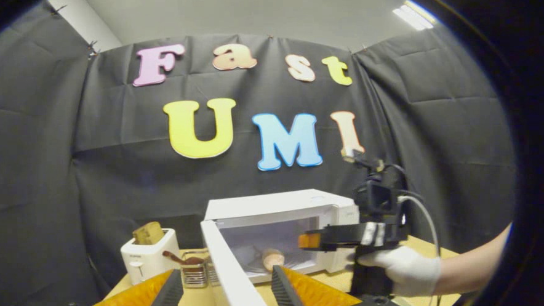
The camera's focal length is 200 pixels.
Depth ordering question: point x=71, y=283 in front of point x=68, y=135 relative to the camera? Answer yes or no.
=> Yes
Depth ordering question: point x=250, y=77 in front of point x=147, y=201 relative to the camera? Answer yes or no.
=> No
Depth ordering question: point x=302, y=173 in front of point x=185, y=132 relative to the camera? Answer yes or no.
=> No
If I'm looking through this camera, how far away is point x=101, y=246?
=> About 546 mm
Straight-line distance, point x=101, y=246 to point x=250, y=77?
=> About 1265 mm
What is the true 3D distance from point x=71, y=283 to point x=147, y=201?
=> About 595 mm
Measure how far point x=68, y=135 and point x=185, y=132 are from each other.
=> About 580 mm
